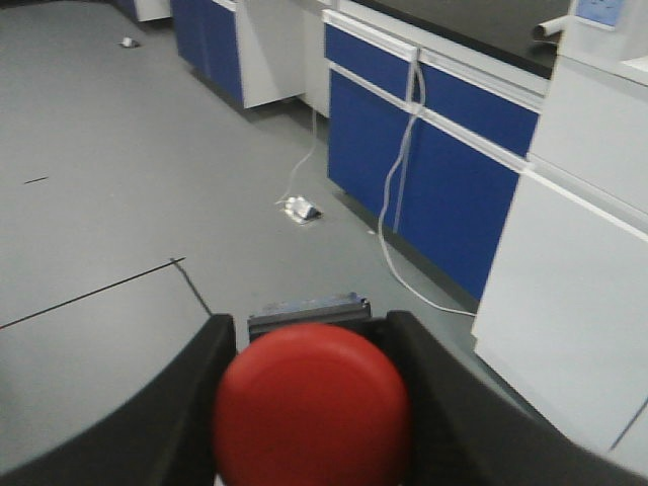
Is the camera more than 600 millimeters away from pixel (x=529, y=335)?
Answer:
yes
Measured from the camera, is pixel (x=355, y=408) farther than pixel (x=314, y=256)?
Answer:
no
Which one is more distant from the lens: pixel (x=619, y=343) or pixel (x=573, y=408)?
Answer:
pixel (x=573, y=408)
